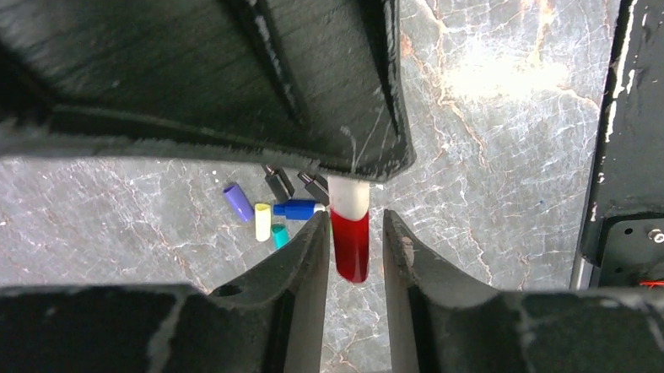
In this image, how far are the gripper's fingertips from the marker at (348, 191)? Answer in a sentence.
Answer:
From the end effector fingertips to the marker at (348, 191) it is 0.049 m.
